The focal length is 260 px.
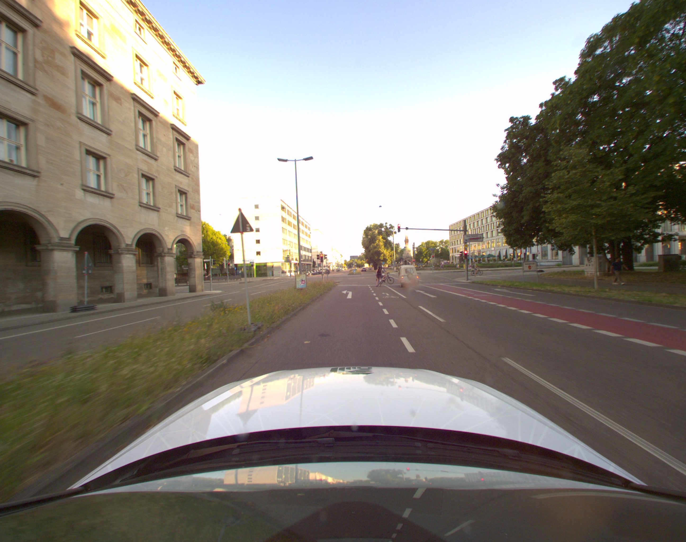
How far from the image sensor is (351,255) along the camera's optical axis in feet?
214

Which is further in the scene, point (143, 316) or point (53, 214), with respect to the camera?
point (53, 214)

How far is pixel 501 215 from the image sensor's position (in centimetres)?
2300

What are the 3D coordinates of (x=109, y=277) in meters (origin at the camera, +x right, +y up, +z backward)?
(-17.62, -0.61, -18.97)

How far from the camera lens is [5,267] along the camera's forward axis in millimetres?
13338

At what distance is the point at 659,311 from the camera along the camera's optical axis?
8159mm

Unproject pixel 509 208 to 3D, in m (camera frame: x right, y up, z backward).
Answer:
(12.83, 4.77, -20.33)

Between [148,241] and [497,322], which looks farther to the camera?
[148,241]

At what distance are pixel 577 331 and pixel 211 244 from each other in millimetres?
73426

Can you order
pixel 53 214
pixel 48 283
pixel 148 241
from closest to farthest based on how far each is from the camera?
pixel 53 214 → pixel 48 283 → pixel 148 241

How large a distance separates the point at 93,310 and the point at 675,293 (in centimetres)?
2726

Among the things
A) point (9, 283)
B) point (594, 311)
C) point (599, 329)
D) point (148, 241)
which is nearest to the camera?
point (599, 329)

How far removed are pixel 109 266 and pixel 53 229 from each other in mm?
7278

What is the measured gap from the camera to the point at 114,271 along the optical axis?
1631cm

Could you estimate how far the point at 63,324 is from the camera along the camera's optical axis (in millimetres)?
10046

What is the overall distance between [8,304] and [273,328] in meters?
17.4

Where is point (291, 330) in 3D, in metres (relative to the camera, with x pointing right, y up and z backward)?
(-1.42, -1.51, -6.47)

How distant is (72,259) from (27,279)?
3.60 m

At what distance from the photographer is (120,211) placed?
1627cm

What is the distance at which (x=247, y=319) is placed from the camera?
21.1ft

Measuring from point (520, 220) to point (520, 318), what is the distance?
693 inches

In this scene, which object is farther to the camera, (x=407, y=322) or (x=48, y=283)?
(x=48, y=283)

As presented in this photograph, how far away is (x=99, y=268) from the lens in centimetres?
1831
